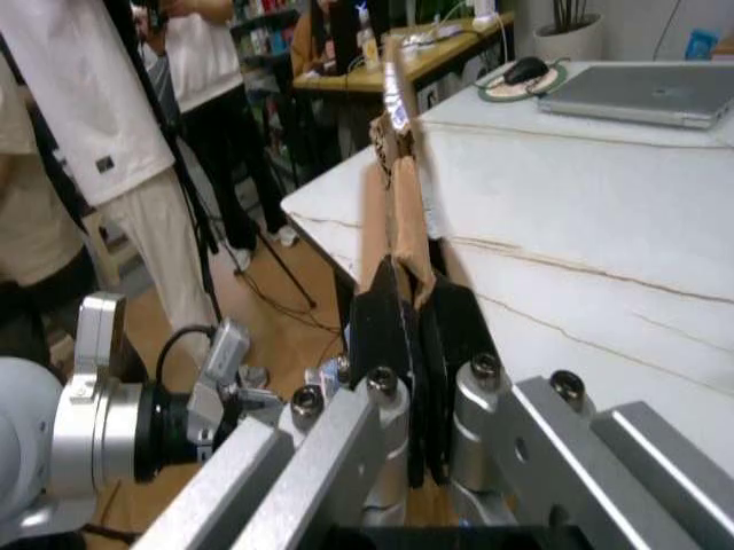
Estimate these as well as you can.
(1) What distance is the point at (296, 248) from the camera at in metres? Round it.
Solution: Approx. 2.42 m
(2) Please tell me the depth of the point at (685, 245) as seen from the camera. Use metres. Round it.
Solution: Approx. 0.43 m
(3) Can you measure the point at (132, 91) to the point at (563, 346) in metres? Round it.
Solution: Approx. 1.27 m
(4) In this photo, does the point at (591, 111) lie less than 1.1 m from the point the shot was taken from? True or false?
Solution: True
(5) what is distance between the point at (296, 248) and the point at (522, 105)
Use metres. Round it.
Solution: Approx. 1.77 m
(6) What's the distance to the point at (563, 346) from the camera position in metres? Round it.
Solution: Approx. 0.39 m
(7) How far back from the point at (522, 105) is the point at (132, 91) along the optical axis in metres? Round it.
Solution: Approx. 0.27 m
